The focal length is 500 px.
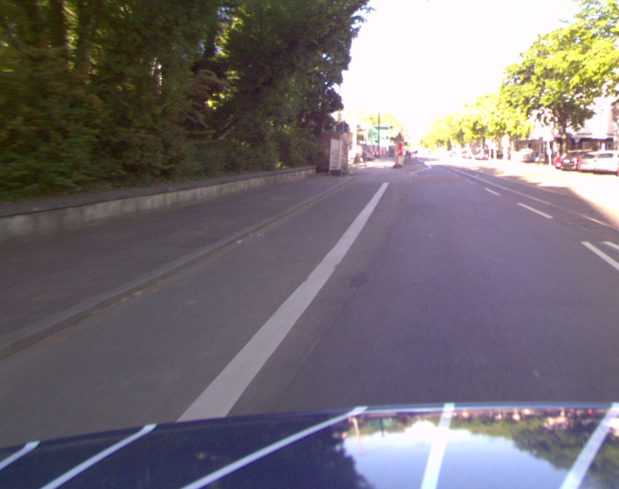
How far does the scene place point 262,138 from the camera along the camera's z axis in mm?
20085

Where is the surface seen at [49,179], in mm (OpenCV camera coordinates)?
(-4159, -1226, 9961)

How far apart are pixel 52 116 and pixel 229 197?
6516 mm

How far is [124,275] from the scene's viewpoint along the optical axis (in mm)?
7571

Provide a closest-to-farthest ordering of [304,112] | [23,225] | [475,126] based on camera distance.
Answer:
[23,225]
[304,112]
[475,126]

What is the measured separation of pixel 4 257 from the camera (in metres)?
8.67

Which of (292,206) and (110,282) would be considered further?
(292,206)

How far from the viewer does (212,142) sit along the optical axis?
17467 millimetres

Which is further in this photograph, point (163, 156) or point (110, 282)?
point (163, 156)

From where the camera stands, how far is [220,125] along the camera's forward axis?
642 inches

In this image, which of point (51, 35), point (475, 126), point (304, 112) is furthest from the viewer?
point (475, 126)

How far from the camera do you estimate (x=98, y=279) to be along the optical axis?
290 inches

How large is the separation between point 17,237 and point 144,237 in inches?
70.1

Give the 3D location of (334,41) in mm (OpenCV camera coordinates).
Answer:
(793, -6263, 15077)

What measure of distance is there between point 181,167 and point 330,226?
489 centimetres

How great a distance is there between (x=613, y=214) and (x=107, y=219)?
10963 mm

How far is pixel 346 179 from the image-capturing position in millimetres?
25900

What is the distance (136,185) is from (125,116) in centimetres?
157

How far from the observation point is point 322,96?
27844 mm

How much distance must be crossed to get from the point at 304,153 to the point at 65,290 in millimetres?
19495

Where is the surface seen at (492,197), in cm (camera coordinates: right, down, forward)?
(619, -147, 1603)

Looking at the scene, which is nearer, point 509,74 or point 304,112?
point 304,112

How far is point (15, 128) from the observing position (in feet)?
28.8
